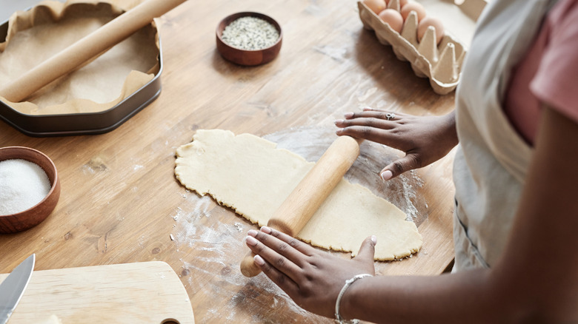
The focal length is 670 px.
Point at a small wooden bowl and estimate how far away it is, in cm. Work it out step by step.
Position in the image: (246, 53)
Edge pixels: (216, 38), (280, 48)
Size in pixels = √((280 − 216)² + (48 − 38)²) = 65 px
Physical size ≈ 10.2 cm
Distance = focal length × physical size / size in pixels = 670 × 10.2 / 65 = 105.1 cm
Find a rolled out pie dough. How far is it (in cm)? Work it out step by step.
Position in the image: (275, 178)
Edge pixels: (177, 149), (419, 245)
Size in pixels = √((419 − 177)² + (245 − 149)²) = 260 px
Physical size ≈ 35.6 cm
Distance = focal length × physical size / size in pixels = 670 × 35.6 / 260 = 91.7 cm
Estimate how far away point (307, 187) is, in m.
0.883
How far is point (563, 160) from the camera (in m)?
0.557
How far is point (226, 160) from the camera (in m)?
0.947
